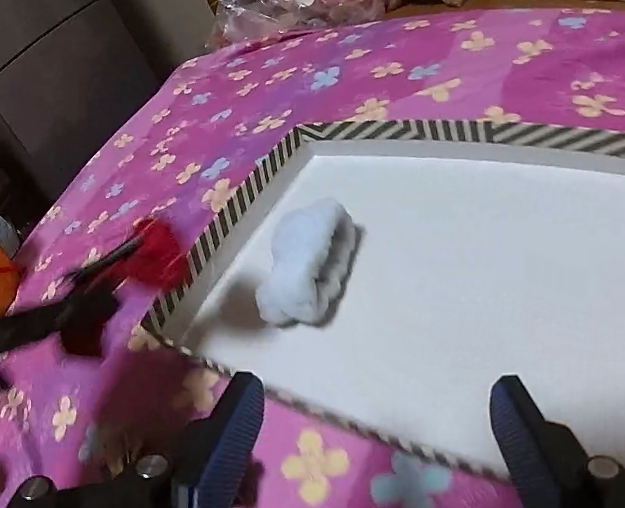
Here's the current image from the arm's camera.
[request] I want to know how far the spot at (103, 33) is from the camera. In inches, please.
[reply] 46.7 inches.
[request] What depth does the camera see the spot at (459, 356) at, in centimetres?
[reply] 21.1 centimetres.
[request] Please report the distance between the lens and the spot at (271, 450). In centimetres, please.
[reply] 22.2 centimetres.
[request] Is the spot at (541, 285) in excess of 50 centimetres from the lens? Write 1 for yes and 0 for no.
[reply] 0
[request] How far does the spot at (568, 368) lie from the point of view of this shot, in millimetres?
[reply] 179 millimetres.
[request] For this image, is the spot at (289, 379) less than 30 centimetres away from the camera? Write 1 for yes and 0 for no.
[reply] 1
